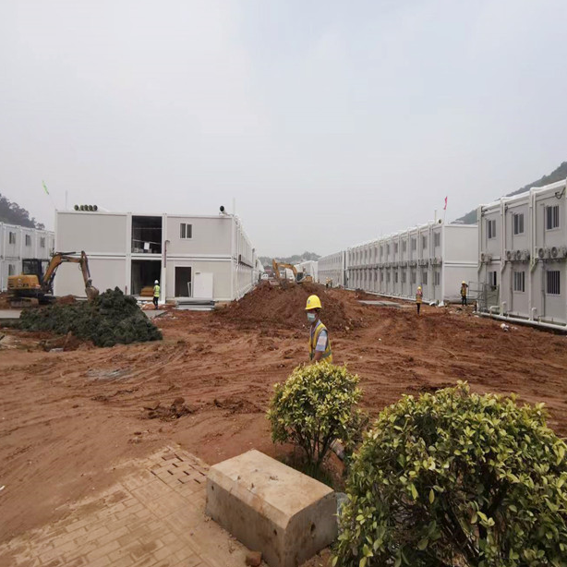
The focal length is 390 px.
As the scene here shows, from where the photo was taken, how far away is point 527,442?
221cm

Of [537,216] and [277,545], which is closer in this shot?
[277,545]

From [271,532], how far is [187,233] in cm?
2645

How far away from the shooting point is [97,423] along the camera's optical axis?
6324 millimetres

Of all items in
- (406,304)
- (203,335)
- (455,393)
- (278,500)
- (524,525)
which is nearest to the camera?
(524,525)

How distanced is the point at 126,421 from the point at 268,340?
8.35 m

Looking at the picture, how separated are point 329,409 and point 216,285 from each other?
24.7 m

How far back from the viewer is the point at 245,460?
3.95 m

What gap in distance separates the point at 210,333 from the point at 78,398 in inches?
325

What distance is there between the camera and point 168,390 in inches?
332

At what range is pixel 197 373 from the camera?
9.81 metres

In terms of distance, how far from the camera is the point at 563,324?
54.9 ft

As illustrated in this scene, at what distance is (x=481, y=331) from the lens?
16.7 m

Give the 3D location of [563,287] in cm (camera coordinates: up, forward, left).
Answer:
(-18, 1673, -1260)

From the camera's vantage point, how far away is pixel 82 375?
31.8 ft

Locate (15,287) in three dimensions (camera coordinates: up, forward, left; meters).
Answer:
(-0.20, 25.63, 16.77)

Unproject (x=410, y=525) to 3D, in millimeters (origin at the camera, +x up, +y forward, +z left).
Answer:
(-1432, 2345, -759)

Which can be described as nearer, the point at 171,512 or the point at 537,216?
the point at 171,512

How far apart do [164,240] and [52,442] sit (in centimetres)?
2308

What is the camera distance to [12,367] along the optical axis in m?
10.1

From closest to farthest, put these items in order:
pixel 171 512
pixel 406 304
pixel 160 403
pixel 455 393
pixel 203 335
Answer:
pixel 455 393
pixel 171 512
pixel 160 403
pixel 203 335
pixel 406 304

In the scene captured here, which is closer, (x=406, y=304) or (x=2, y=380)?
(x=2, y=380)

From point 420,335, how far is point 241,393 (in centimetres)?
1008
